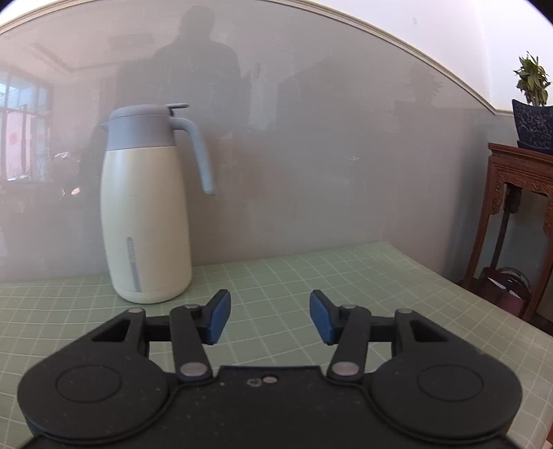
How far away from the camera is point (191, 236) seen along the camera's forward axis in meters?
0.442

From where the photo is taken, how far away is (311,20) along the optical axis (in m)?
0.389

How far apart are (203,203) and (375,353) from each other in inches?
13.87

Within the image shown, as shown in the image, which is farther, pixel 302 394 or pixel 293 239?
pixel 293 239

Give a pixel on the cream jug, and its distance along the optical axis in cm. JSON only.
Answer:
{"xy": [147, 214], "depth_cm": 28.5}

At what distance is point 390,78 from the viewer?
0.491 m

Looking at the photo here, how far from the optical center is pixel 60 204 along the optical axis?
336mm

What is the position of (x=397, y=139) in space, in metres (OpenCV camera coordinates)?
(0.309, -0.234, 0.547)

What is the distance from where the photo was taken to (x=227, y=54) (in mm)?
368

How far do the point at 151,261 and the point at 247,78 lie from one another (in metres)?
0.343

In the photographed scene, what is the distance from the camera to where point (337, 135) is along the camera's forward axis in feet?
1.604

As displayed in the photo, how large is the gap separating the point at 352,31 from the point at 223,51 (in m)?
0.305

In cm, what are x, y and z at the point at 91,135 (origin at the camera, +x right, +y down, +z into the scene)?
(-30.1, -16.6, 32.8)

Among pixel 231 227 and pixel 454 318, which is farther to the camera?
pixel 231 227

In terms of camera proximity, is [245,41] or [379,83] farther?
[379,83]

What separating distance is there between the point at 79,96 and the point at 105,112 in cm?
6.5

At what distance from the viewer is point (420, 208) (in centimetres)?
64.5

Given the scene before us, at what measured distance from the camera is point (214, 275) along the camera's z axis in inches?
16.10
